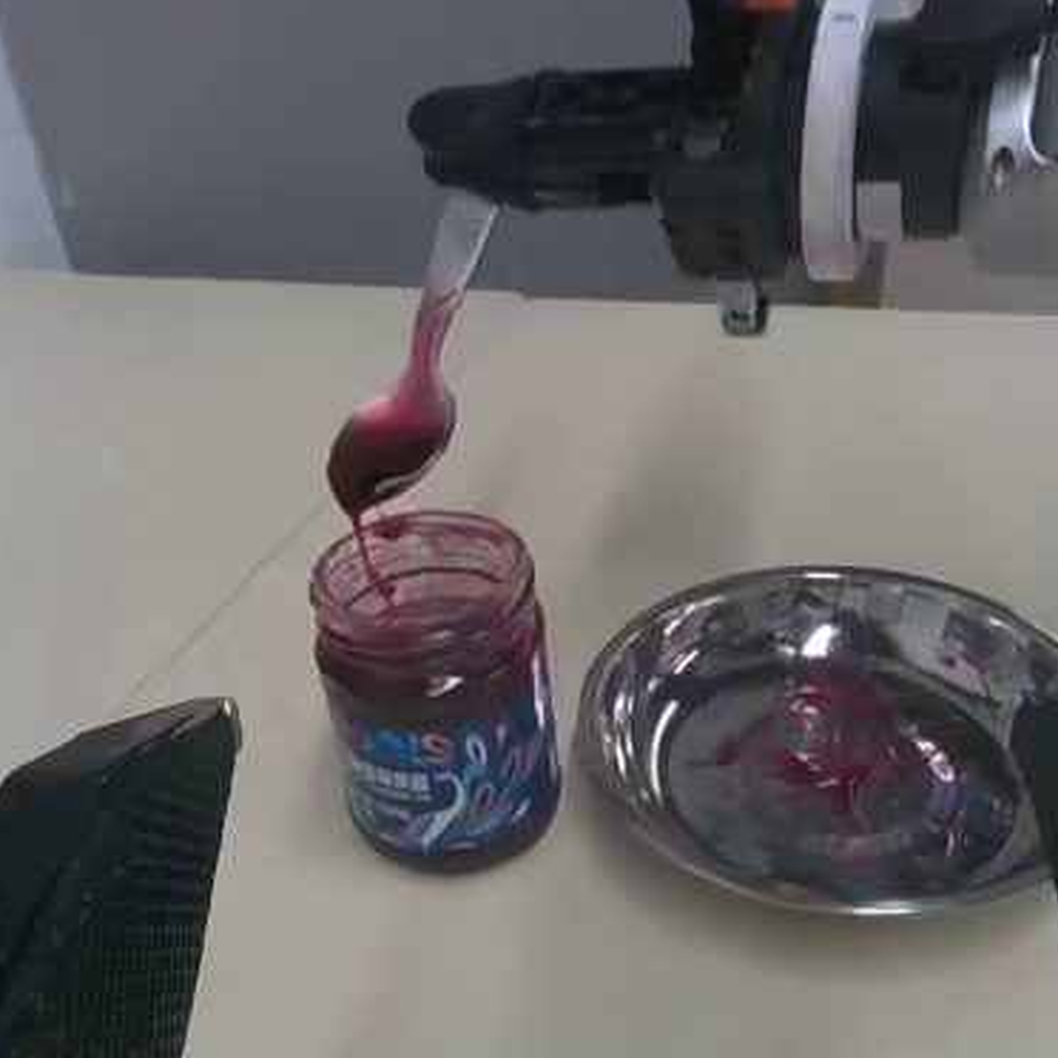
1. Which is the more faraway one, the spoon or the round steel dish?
The round steel dish
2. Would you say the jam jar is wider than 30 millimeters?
Yes
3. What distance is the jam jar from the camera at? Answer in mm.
249 millimeters
